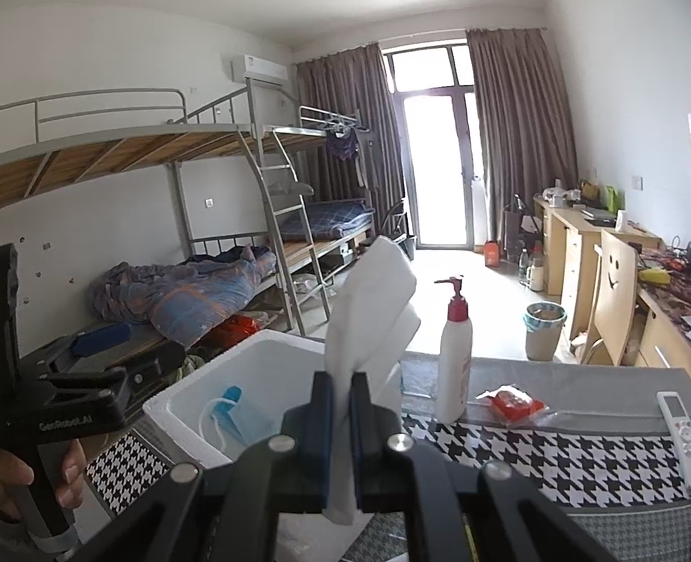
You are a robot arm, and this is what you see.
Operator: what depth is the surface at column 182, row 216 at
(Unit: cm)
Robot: Approximately 248.7 cm.
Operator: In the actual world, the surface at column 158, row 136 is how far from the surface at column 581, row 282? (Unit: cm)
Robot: ~241.3 cm
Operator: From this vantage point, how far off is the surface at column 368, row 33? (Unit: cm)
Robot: 311.9 cm from the camera.
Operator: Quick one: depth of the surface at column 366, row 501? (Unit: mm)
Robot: It's 64 mm away.
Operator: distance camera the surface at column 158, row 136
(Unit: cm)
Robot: Approximately 136.4 cm.
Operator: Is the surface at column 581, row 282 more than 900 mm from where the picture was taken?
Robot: Yes
